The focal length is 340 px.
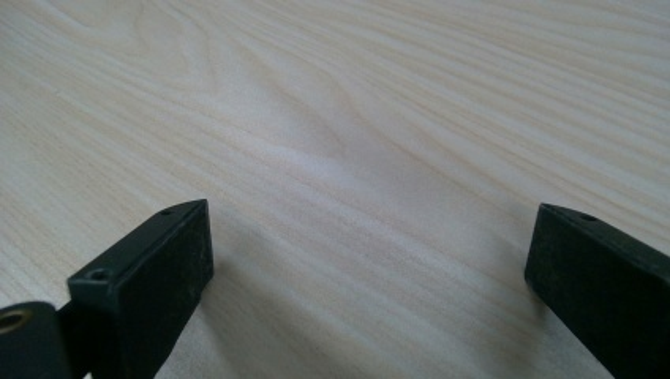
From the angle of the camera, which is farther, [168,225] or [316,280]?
[316,280]

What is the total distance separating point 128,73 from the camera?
0.135 metres

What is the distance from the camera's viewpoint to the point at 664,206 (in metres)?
0.108

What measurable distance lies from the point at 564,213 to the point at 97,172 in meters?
0.136

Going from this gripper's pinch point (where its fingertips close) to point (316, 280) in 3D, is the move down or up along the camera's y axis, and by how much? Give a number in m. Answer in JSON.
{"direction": "down", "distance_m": 0.019}

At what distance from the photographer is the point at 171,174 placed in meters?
0.114

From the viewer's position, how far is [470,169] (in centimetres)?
11.5

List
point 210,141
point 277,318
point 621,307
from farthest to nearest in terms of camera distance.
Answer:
point 210,141, point 277,318, point 621,307

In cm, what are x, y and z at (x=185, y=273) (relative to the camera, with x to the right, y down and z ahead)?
(-3.1, 1.7, 7.0)

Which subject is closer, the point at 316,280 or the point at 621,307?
the point at 621,307

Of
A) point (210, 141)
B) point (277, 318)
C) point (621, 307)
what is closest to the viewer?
point (621, 307)

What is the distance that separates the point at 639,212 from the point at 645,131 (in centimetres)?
3.4

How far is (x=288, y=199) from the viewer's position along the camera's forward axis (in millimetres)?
110

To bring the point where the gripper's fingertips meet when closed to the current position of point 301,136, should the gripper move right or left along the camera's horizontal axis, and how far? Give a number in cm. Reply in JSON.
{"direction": "left", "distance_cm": 2.1}

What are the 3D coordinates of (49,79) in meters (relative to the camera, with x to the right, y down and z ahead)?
(-0.112, -0.043, 0.134)

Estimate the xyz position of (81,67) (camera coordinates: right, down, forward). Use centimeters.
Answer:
(-10.2, -4.9, 13.7)

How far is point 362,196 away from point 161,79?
9.2 cm

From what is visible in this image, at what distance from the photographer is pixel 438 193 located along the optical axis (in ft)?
0.363

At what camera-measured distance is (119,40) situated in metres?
0.144

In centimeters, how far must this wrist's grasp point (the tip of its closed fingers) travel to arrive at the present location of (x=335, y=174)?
1.4

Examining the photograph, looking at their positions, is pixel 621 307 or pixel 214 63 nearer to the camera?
pixel 621 307

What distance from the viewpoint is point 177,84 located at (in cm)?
13.2

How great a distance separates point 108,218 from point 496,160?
128 millimetres

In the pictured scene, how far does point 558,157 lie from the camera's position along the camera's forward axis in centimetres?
11.7

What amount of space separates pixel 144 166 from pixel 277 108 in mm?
50

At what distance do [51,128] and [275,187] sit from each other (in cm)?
8.6

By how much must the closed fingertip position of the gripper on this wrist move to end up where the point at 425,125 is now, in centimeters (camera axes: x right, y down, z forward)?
(2.4, -2.9, 1.1)
